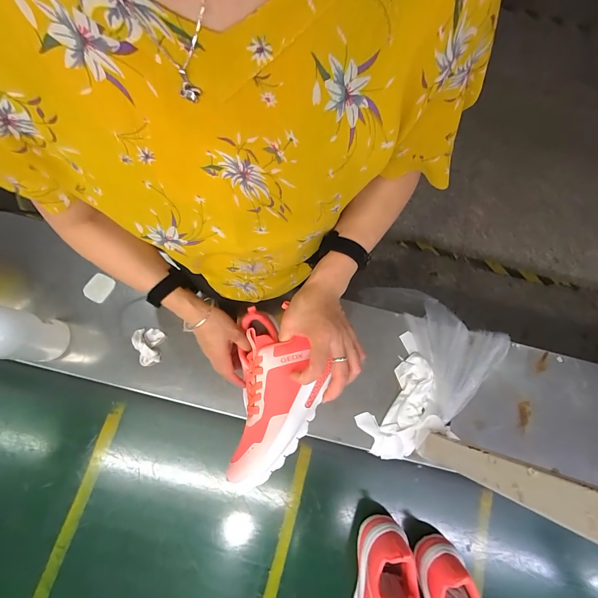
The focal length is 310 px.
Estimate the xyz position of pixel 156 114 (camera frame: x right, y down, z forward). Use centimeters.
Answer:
(-9.3, -12.1, 20.1)

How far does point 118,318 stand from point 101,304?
4.5 centimetres

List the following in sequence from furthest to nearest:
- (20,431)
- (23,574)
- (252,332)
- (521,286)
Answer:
(521,286) → (20,431) → (23,574) → (252,332)

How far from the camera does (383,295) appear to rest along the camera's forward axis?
779mm

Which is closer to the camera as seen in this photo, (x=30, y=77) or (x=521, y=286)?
(x=30, y=77)

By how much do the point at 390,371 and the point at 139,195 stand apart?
51.5 cm

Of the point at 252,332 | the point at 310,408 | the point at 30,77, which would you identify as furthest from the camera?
the point at 252,332

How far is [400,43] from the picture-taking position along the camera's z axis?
0.185 m

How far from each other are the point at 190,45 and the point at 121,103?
0.060 m

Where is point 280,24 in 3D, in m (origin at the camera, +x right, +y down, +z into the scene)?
(-0.010, -0.152, 0.170)

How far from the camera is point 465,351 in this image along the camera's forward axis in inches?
23.65

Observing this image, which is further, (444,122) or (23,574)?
(23,574)

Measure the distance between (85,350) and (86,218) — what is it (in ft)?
1.036

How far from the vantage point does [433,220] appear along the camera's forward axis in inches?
57.81

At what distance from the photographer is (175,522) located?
1.737 ft

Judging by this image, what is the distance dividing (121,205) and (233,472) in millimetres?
302

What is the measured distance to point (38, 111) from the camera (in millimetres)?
200

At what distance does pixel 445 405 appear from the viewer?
56.1 centimetres

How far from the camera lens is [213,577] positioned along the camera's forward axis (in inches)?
20.28

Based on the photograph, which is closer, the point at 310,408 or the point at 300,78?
the point at 300,78

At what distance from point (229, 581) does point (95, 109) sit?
2.222 ft

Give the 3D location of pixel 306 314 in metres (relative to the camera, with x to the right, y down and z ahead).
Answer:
(0.009, 0.018, 0.369)

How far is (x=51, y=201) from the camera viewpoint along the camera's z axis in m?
0.302
